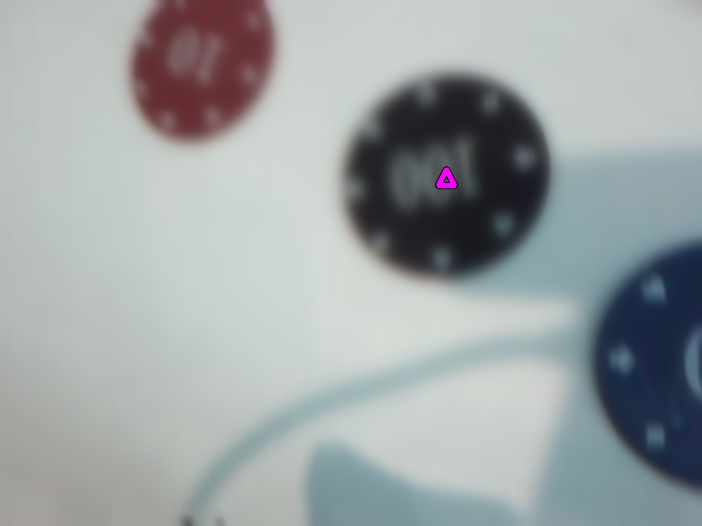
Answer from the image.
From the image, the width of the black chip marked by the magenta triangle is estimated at 3.8 centimeters.
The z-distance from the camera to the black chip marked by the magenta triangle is 13.3 centimeters.
